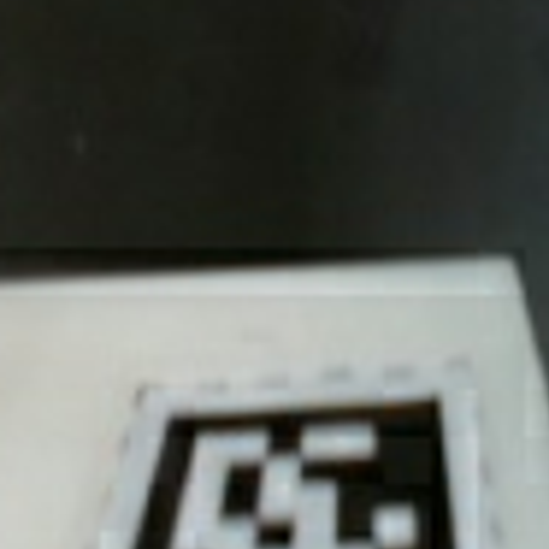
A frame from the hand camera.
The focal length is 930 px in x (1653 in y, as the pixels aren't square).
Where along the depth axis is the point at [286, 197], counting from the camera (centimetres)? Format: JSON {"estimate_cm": 13.4}
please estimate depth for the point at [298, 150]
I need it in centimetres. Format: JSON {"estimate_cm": 13.3}
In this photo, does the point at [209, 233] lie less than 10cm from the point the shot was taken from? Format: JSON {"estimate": false}
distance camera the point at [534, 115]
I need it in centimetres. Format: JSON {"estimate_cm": 12.9}
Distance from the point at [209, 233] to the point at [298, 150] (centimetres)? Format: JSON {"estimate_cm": 1.5}
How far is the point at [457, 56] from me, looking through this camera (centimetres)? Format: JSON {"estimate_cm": 12.8}
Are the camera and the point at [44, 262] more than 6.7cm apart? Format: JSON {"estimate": true}
